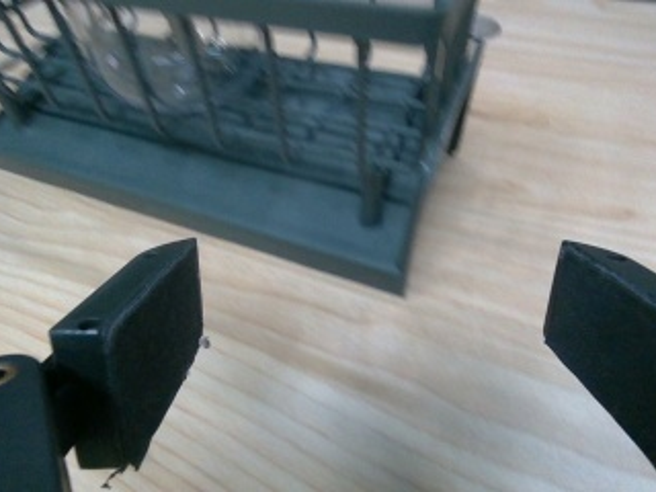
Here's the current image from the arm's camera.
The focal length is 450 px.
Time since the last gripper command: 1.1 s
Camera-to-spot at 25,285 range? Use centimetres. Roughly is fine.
About 18cm.

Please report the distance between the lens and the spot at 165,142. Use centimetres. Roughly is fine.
About 20cm.

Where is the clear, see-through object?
Inside the dark rack, behind its bars

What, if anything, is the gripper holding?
The gripper is holding nothing; its fingers are open and the space between them is empty.

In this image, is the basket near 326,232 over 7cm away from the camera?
Yes.

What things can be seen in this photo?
A dark metal rack with bars, a clear glass-like object, a light wooden surface and two dark gripper fingers.

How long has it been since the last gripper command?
1.1 s

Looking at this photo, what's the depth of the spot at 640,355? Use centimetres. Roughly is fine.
About 7cm.

